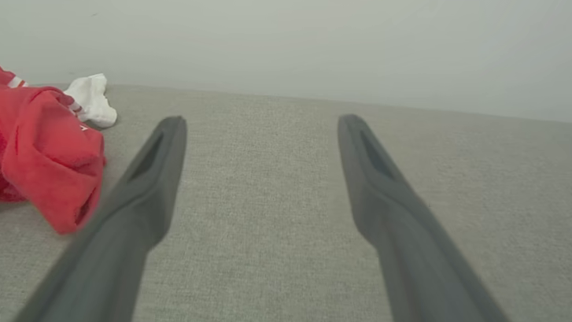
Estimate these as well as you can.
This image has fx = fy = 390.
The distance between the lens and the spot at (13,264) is 9.8 inches.
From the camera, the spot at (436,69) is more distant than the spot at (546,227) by 12.3 inches.
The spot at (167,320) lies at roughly 9.1 inches from the camera.
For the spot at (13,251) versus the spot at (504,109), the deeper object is the spot at (504,109).
